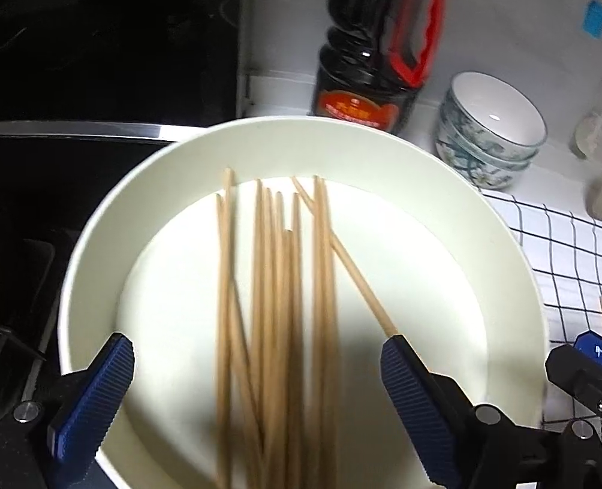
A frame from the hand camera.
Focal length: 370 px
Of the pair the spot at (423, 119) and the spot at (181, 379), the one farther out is the spot at (423, 119).
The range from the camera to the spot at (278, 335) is 8.6 in.
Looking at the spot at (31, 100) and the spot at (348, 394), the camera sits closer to the spot at (348, 394).
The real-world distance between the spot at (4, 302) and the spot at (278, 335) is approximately 7.1 in.
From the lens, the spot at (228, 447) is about 7.1 in away.
